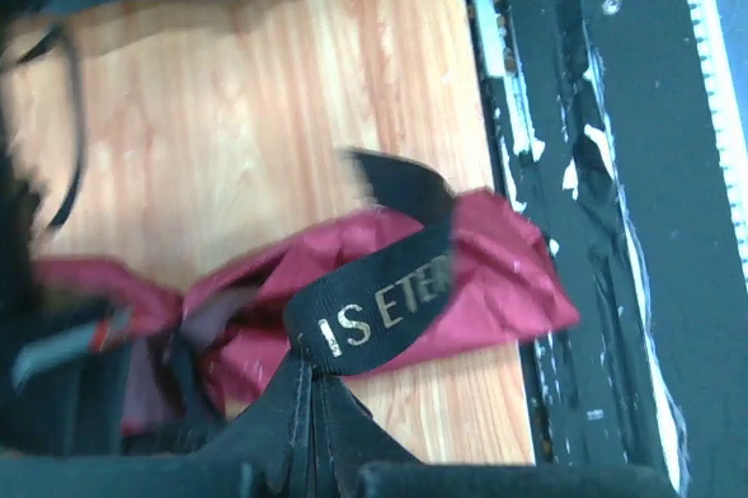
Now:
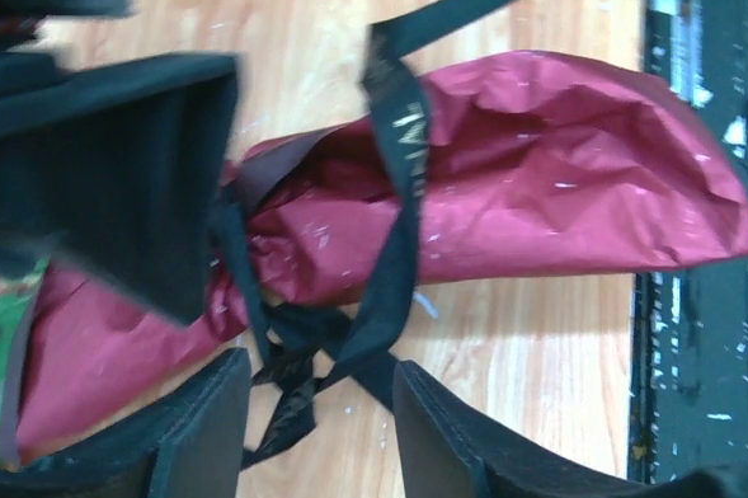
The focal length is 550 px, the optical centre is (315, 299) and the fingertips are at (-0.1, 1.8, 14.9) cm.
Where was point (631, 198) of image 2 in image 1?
[478, 295]
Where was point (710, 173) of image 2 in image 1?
[528, 273]
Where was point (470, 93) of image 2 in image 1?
[336, 247]
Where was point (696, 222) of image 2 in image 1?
[527, 305]
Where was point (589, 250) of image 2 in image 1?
[461, 337]
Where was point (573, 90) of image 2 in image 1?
[412, 233]
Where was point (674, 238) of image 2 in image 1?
[514, 319]
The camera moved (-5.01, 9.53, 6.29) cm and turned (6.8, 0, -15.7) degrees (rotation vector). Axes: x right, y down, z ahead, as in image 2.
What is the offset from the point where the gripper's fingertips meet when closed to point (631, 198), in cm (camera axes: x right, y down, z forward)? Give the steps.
In image 1: (478, 295)
Lens distortion: small
Without the rotation = (478, 295) rotated by (-6.8, 0, 15.7) degrees = (466, 405)
Shift in y = 405 − 198 = 207 px
Pixels from centre = 405 − 299 = 106 px
Depth = (focal length × move down − pixels from centre × move ahead) / shift = (550 × 9.53 − 106 × 6.29) / 207 = (5241.5 − 666.74) / 207 = 4574.76 / 207 = 22.1 cm
Right of the camera = (x − centre x) × depth / focal length = (631 − 315) × 22.1 / 550 = 12.7 cm
Down from the camera = (y − centre y) × depth / focal length = (198 − 299) × 22.1 / 550 = -4.1 cm
Offset = (right, down, depth) − fingertips = (12.7, -4.1, 22.1) − (-0.1, 1.8, 14.9) = (12.8, -5.9, 7.2) cm
Between the fingers? no
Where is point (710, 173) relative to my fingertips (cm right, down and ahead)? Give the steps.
In image 1: (528, 273)
Lens distortion: small
Without the rotation = (528, 273) rotated by (-6.8, 0, 15.7) degrees = (520, 397)
Shift in y = 397 − 173 = 224 px
Pixels from centre = 397 − 299 = 98 px
Depth = (focal length × move down − pixels from centre × move ahead) / shift = (550 × 9.53 − 98 × 6.29) / 224 = (5241.5 − 616.42) / 224 = 4625.08 / 224 = 20.6 cm
Right of the camera ≈ 15.0 cm
Down from the camera ≈ -4.8 cm
Offset = (right, down, depth) − fingertips = (15.0, -4.8, 20.6) − (-0.1, 1.8, 14.9) = (15.1, -6.6, 5.7) cm
Between the fingers? no
